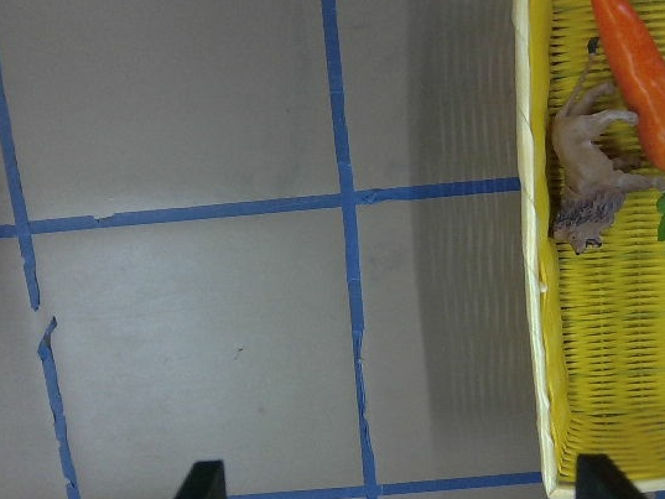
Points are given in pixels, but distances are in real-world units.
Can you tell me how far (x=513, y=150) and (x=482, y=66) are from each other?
0.06m

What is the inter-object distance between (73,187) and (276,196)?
0.498 feet

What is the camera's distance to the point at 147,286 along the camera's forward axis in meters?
0.45

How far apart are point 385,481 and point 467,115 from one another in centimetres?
29.5

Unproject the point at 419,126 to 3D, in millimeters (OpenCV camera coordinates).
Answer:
(63, -89, 419)

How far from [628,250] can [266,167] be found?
0.28 metres

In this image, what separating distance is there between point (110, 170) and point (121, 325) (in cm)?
11.9

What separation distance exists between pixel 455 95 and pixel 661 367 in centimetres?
26.1

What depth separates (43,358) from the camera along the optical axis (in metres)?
0.46

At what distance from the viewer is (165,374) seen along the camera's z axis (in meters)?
0.46

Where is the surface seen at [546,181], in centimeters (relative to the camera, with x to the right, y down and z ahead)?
(14.3, -4.6, 38.1)

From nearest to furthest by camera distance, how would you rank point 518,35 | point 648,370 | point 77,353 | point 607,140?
point 518,35
point 607,140
point 648,370
point 77,353

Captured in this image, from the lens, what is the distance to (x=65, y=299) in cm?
45.3

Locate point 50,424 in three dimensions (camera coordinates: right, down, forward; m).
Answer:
(-0.228, 0.141, 0.471)

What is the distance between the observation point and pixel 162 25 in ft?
1.37

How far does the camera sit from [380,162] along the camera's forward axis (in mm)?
425

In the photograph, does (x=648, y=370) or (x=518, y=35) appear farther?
(x=648, y=370)

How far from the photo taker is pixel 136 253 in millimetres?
444

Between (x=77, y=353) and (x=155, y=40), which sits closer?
(x=155, y=40)

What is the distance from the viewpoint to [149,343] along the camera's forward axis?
1.495ft

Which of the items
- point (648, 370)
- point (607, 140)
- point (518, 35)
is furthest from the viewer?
point (648, 370)

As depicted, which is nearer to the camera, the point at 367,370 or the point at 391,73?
the point at 391,73

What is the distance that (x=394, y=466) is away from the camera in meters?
0.46
